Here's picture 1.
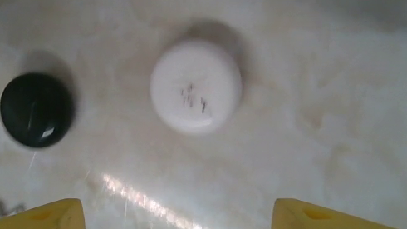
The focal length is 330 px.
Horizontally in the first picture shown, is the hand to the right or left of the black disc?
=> Right
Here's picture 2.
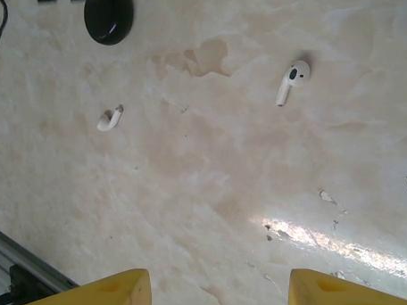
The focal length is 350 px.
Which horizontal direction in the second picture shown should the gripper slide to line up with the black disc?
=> Left
